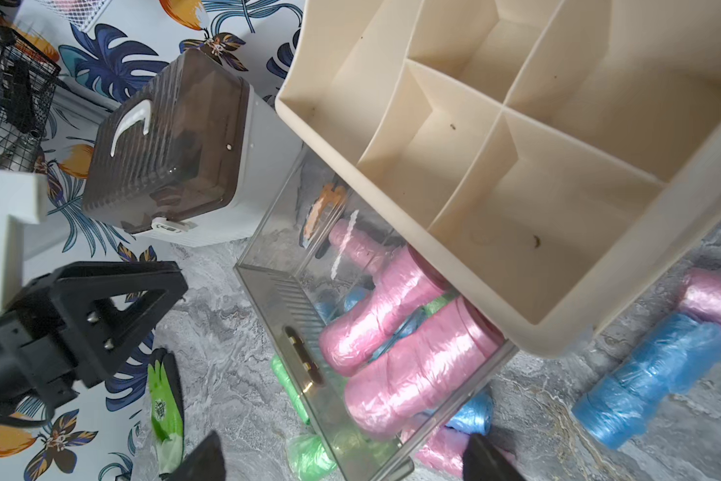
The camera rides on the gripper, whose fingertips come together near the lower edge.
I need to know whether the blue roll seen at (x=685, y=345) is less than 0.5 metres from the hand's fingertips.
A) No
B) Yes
B) Yes
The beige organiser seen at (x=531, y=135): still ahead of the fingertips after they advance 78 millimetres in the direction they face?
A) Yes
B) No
B) No
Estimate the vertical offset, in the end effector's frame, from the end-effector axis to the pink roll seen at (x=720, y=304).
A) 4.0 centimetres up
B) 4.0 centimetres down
B) 4.0 centimetres down
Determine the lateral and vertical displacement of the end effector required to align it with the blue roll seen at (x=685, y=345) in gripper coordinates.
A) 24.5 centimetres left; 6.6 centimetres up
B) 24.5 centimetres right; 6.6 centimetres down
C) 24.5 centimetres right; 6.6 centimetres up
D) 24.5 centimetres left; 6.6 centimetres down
B) 24.5 centimetres right; 6.6 centimetres down
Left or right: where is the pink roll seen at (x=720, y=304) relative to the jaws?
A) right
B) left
A) right
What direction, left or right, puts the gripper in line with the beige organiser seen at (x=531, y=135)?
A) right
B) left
A) right
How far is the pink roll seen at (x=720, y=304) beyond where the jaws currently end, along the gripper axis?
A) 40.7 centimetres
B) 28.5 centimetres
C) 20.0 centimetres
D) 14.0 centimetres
D) 14.0 centimetres
